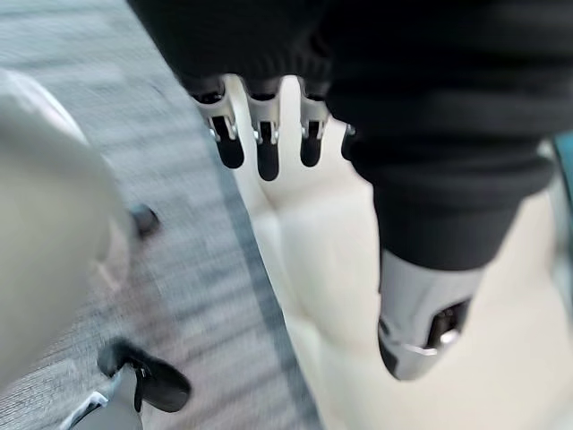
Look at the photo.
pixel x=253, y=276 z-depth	648 millimeters
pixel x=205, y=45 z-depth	63 millimeters
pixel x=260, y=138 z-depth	167 millimeters
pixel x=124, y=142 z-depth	586 millimeters
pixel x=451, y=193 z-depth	56 millimeters
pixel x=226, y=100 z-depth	127 millimeters
